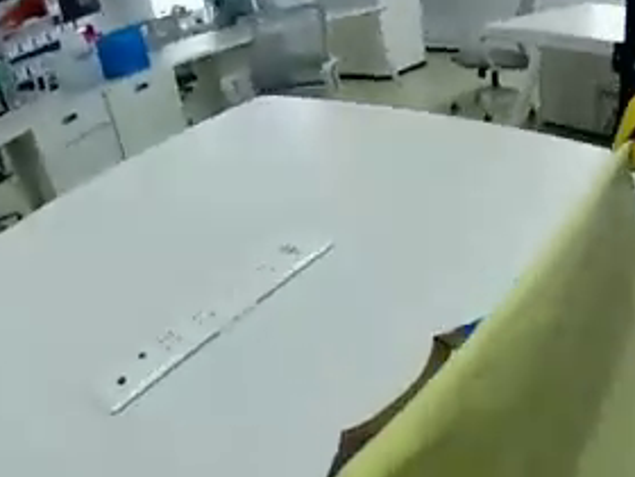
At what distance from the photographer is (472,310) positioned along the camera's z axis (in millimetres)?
412

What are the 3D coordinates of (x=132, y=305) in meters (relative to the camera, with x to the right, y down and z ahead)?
(-0.206, 0.070, 0.500)

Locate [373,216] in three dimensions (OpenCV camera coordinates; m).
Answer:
(0.067, -0.027, 0.578)

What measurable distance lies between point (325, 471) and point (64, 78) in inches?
116.98

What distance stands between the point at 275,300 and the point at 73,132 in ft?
6.597

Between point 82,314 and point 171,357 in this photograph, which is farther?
point 82,314

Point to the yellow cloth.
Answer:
(559, 421)

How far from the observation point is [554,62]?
257.9 centimetres

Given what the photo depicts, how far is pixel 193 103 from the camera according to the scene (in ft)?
10.524

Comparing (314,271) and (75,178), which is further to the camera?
(75,178)

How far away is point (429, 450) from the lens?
0.129 metres

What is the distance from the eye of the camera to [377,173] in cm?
68.1

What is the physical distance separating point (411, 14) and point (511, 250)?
4.455 meters

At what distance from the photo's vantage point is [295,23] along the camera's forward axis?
2.555 metres

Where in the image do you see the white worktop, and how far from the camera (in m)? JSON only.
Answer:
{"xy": [26, 444], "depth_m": 0.344}

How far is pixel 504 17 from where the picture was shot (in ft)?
13.914

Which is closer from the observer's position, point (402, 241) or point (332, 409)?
point (332, 409)

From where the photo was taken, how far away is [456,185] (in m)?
0.619

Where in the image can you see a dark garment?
(366, 437)

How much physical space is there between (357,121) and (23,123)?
6.073 ft
